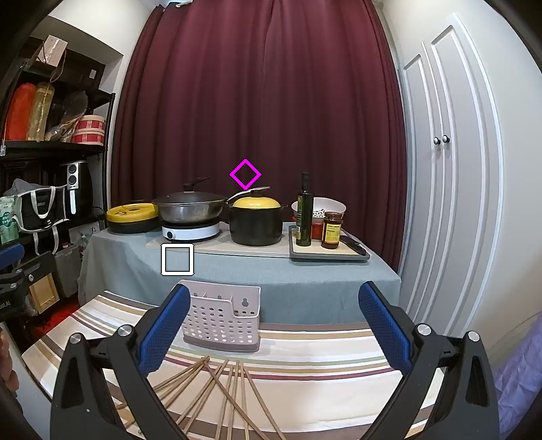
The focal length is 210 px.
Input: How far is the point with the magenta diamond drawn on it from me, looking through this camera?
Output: ~1.131 metres.
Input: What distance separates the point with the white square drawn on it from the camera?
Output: ~0.672 metres.
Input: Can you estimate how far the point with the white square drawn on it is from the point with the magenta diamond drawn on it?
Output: ~0.641 metres.
